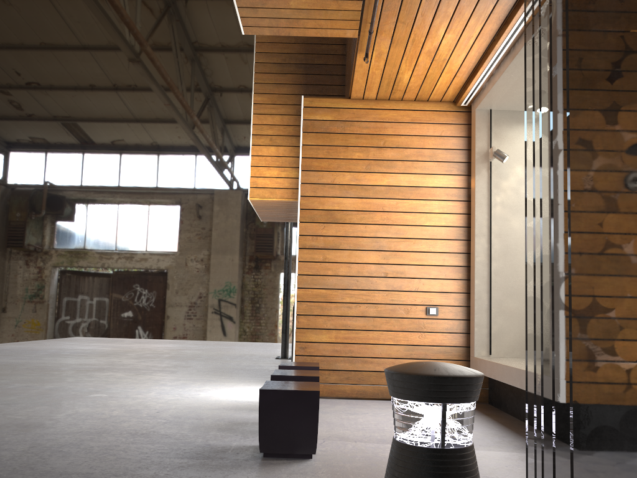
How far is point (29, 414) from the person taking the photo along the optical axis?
4.21 metres

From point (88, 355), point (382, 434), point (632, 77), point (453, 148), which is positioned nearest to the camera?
point (632, 77)

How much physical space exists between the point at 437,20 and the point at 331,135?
1767mm

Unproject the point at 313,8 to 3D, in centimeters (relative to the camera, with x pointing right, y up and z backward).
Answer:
(-3, 190, -405)

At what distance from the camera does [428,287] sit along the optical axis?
5.53 metres

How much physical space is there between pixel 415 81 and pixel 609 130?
14.6ft

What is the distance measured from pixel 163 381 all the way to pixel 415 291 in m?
3.13

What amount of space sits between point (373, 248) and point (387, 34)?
6.68 feet

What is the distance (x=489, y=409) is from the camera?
200 inches

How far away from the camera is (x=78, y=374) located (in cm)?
681

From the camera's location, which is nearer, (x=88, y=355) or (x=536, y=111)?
(x=536, y=111)

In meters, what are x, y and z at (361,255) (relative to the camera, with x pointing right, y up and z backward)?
(0.44, 0.11, -5.56)

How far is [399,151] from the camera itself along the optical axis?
566cm

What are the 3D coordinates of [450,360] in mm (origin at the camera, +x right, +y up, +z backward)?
(1312, -931, -5492)

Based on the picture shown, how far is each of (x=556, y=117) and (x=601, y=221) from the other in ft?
0.83

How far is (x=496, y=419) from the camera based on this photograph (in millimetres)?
4576

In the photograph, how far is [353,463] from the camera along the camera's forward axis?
306 centimetres

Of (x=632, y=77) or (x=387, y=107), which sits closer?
(x=632, y=77)

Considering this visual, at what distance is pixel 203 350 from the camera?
12.0m

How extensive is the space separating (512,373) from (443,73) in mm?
2741

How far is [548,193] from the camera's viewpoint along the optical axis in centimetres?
120

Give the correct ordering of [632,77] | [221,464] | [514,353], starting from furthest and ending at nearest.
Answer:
1. [514,353]
2. [221,464]
3. [632,77]
